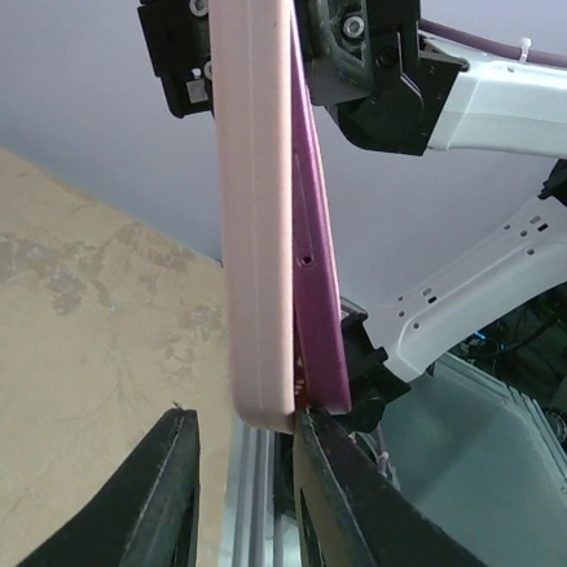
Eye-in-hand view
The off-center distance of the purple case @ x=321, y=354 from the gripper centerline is 0.6 inches right.
